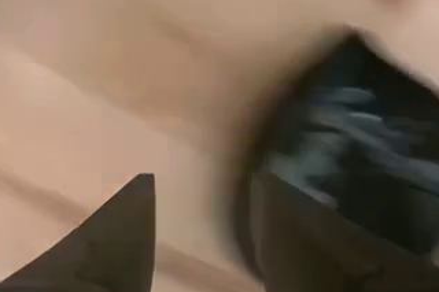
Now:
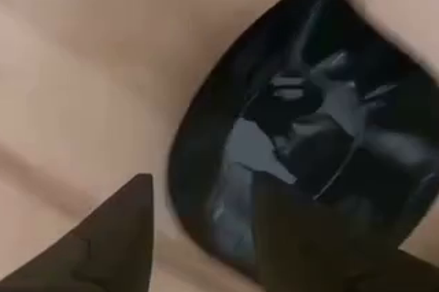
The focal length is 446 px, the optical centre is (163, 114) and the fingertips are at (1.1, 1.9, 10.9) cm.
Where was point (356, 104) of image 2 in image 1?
[384, 136]
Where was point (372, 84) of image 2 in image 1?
[397, 117]
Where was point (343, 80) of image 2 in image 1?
[371, 116]
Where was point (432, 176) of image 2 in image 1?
out of view
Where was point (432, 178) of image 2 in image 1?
out of view
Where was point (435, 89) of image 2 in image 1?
out of view
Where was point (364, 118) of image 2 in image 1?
[393, 148]
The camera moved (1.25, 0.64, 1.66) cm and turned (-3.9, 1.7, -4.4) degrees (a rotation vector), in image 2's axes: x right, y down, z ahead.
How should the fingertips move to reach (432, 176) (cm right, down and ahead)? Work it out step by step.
Match in image 1: out of view, so can't triangulate
Depth ≈ 14.4 cm
Right of the camera = (x - centre x) · depth / focal length = (432 - 163) · 14.4 / 446 = 8.7 cm
Down from the camera = (y - centre y) · depth / focal length = (176 - 114) · 14.4 / 446 = 2.0 cm
Offset = (right, down, depth) - fingertips = (8.7, 2.0, 14.4) - (1.1, 1.9, 10.9) = (7.6, 0.1, 3.5) cm
Between the fingers? no
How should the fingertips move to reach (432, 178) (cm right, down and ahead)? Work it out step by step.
Match in image 1: out of view, so can't triangulate
Depth ≈ 14.4 cm
Right of the camera = (x - centre x) · depth / focal length = (432 - 163) · 14.4 / 446 = 8.7 cm
Down from the camera = (y - centre y) · depth / focal length = (178 - 114) · 14.4 / 446 = 2.1 cm
Offset = (right, down, depth) - fingertips = (8.7, 2.1, 14.4) - (1.1, 1.9, 10.9) = (7.6, 0.2, 3.5) cm
Between the fingers? no
